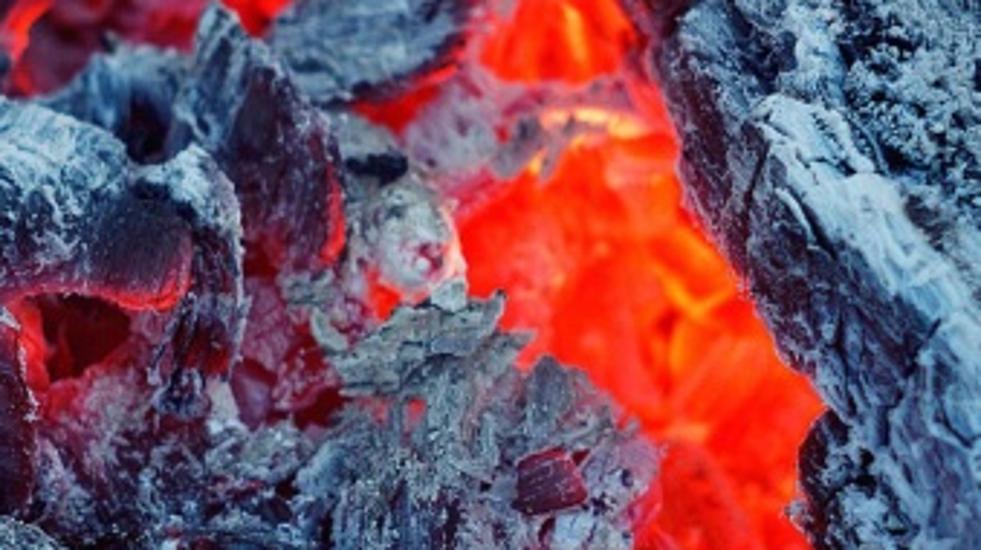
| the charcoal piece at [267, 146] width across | 21 mm |
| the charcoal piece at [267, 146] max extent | 51 mm |
